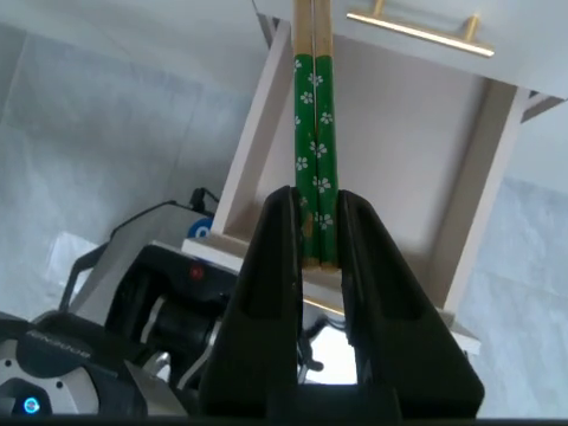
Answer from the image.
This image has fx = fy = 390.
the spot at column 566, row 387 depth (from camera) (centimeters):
100.5
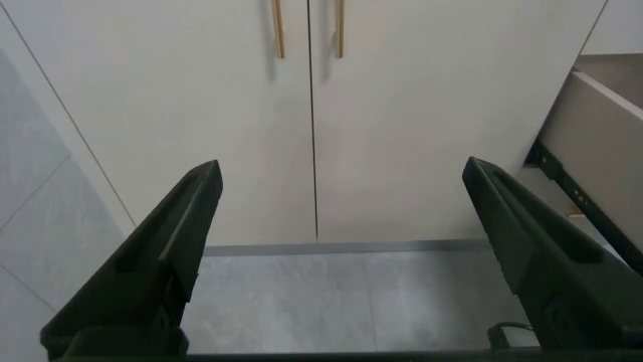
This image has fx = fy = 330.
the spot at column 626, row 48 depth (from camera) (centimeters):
48.1
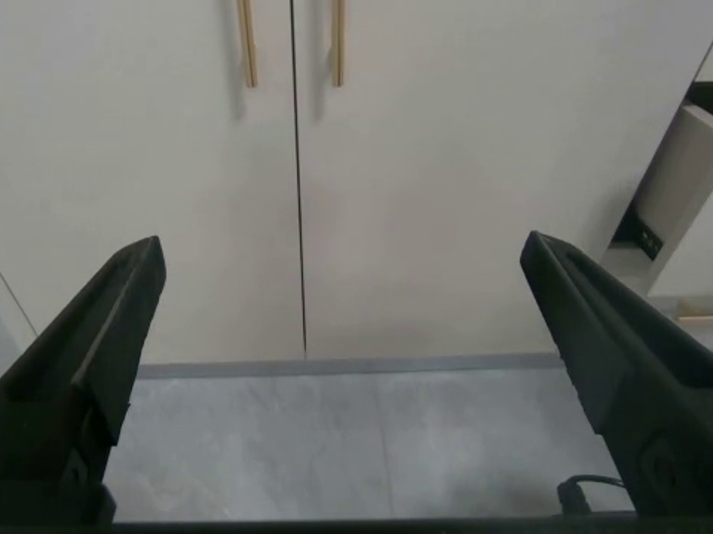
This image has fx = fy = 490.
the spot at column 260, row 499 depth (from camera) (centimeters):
72.5
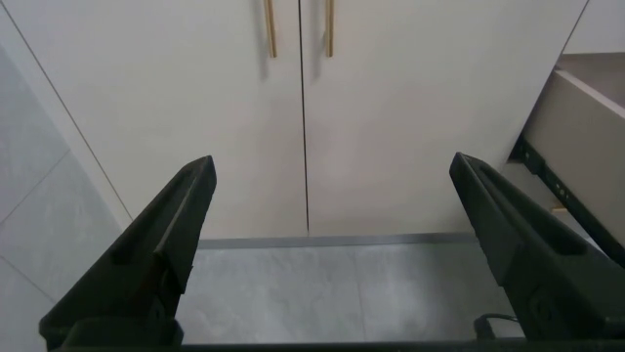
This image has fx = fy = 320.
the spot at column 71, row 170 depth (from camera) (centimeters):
60.3
